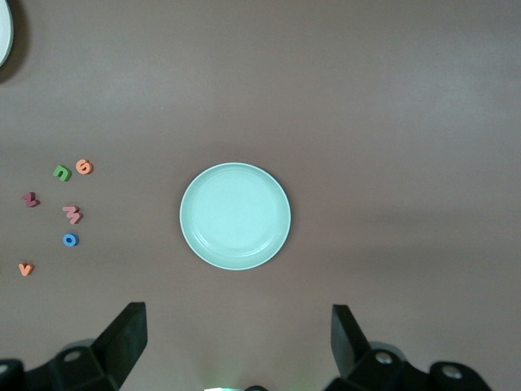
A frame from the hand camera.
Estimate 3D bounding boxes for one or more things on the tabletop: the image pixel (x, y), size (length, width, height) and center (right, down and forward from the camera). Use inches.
turquoise plate: [234, 216]; [7.7, 7.7, 0.8]; [-1.8, 1.6, 22.9] in

